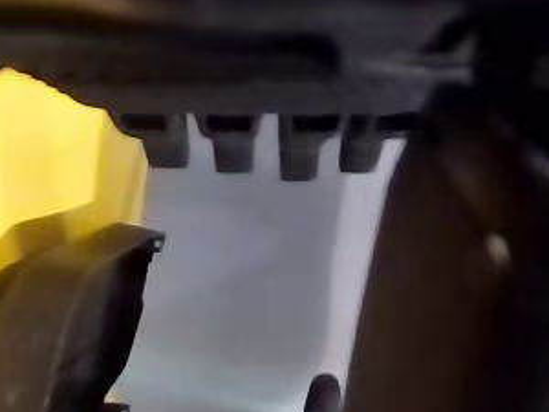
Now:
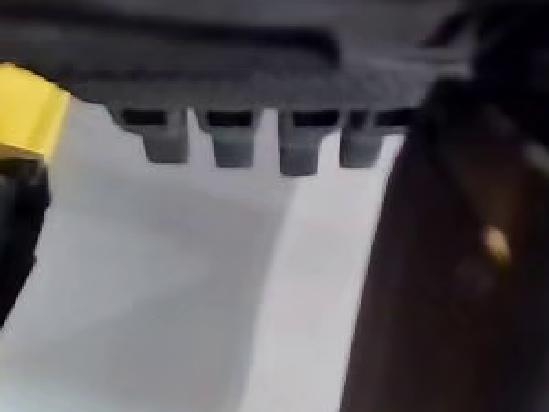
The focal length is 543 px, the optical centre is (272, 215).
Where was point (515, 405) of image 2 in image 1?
on the gripper
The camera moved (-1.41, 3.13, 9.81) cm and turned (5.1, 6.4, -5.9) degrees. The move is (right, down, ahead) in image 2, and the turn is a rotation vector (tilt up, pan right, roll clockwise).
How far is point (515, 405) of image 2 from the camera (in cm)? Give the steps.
Match in image 1: it moves with the camera, so can't triangulate
Estimated depth ≈ 4.8 cm
